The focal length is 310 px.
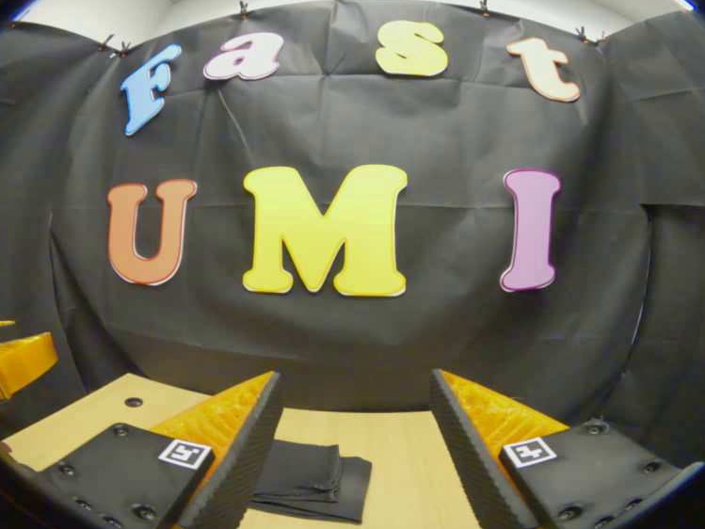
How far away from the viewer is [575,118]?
565 mm

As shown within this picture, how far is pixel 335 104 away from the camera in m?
0.618

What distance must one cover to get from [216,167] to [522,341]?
34.35 inches

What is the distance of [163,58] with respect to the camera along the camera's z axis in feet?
1.871

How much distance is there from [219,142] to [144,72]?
477 mm

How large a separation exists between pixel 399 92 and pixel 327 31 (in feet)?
1.082

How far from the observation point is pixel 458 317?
617 mm

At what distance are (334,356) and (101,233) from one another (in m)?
0.721

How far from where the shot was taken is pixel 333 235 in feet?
2.020

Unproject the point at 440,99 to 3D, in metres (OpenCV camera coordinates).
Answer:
(0.214, -0.452, 0.608)

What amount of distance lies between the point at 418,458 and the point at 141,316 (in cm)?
75.2

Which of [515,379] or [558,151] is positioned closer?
[558,151]

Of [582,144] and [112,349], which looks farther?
[112,349]

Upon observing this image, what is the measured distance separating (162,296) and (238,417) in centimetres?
68.2

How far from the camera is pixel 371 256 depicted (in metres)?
0.613

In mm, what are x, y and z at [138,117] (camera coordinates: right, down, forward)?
(-600, -458, 586)

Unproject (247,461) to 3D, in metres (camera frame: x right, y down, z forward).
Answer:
(-0.035, 0.076, 0.077)

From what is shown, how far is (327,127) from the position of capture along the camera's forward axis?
0.618 m

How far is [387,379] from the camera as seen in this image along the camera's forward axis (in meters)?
0.651

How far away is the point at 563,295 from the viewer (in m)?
0.608

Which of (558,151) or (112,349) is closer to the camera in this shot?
(558,151)
